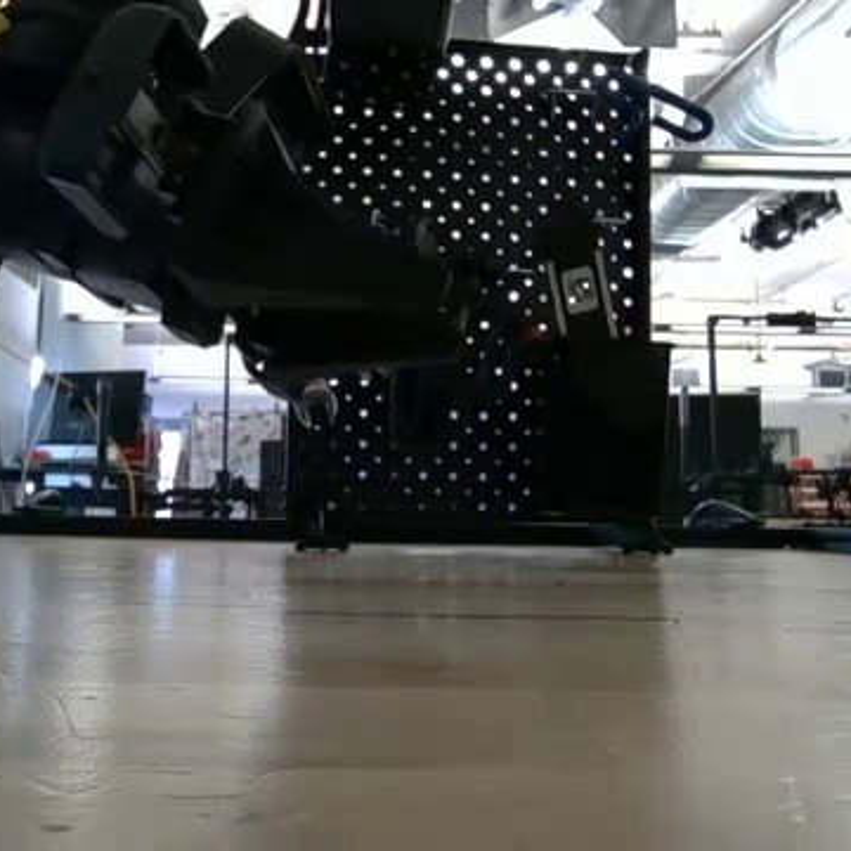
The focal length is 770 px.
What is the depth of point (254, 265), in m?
0.23
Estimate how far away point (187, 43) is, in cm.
21.0
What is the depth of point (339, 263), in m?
0.23
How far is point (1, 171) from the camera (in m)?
0.29
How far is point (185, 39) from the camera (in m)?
0.21
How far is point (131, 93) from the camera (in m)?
0.19
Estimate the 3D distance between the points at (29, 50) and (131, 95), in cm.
13.2
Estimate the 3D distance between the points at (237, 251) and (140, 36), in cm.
6.2
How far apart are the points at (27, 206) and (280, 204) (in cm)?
10.5
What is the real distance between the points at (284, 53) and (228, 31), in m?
0.03
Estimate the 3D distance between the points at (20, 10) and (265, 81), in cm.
12.2
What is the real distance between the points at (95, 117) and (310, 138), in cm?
13.7
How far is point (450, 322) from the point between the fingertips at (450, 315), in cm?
2.1
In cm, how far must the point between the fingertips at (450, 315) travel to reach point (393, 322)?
3.3
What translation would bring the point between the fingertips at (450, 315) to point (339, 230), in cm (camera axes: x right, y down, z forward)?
-3.6, -2.3, -1.9
